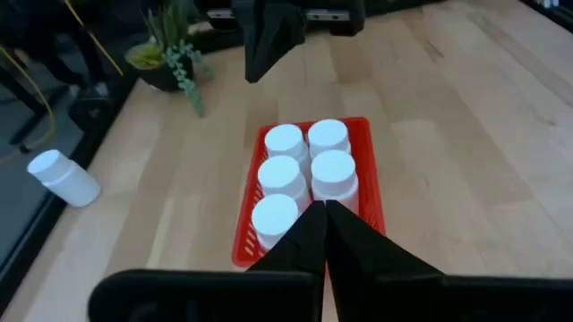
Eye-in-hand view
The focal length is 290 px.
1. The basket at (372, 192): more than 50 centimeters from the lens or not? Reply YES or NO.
NO
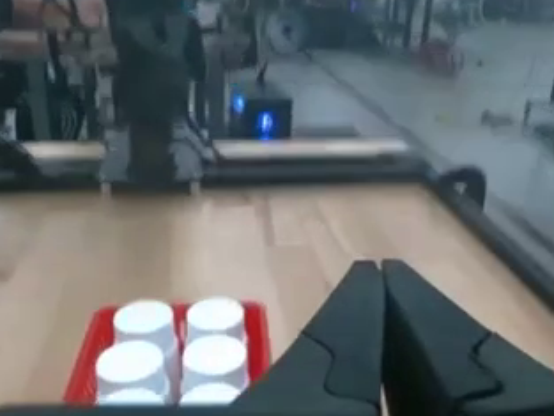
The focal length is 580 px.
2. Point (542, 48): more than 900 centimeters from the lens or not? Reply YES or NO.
NO
